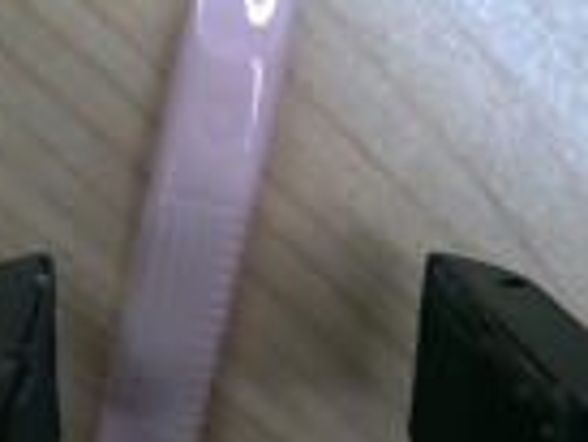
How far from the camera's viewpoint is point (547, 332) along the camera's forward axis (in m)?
0.08

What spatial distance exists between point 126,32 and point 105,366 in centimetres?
4.3

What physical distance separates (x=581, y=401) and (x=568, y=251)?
0.06 meters

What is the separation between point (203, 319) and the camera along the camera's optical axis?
120 mm

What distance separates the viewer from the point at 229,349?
4.82 inches

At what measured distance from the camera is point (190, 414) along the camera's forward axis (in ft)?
0.40

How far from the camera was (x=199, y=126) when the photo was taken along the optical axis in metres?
0.12

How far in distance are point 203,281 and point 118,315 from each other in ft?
0.04

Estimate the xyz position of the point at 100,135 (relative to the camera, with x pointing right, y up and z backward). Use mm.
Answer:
(-25, 11, -116)

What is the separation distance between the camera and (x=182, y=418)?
0.395ft

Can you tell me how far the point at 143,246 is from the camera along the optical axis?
4.62 inches

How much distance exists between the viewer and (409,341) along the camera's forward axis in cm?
12.4

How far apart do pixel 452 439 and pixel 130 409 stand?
0.151 feet

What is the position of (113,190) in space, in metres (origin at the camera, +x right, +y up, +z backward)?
(-0.023, 0.004, -0.117)

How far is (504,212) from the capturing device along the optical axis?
122 millimetres

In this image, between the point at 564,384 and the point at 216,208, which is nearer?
the point at 564,384

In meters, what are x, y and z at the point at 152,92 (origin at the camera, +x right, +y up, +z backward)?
(-0.018, 0.016, -0.116)

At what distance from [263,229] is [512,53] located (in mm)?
37

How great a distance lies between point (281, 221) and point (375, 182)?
0.01 meters
